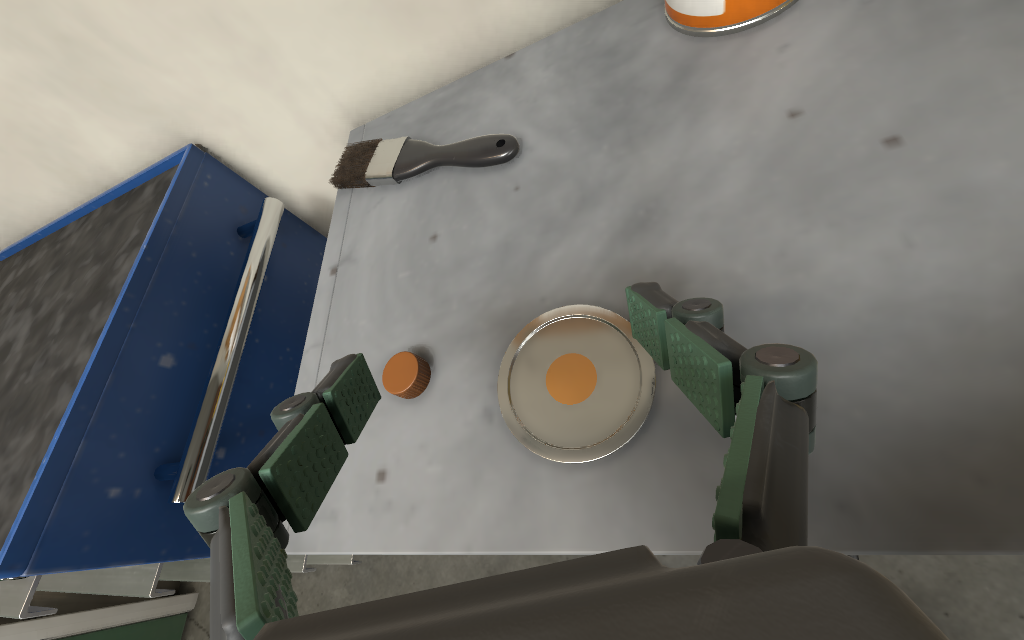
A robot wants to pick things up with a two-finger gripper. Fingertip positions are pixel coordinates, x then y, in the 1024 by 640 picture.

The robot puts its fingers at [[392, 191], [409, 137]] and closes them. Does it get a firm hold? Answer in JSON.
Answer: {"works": true}

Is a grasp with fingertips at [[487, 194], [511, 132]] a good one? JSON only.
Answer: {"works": false, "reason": "off_balance"}

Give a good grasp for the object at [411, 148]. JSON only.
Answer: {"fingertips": [[407, 189], [430, 139]]}

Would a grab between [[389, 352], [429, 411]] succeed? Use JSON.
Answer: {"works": true}

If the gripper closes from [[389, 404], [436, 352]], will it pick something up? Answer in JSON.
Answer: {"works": true}

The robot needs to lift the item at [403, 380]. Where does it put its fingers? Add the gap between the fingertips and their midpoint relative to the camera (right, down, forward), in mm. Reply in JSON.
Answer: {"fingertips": [[394, 411], [427, 344]], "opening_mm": 54, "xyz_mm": [-74, 42, 292]}

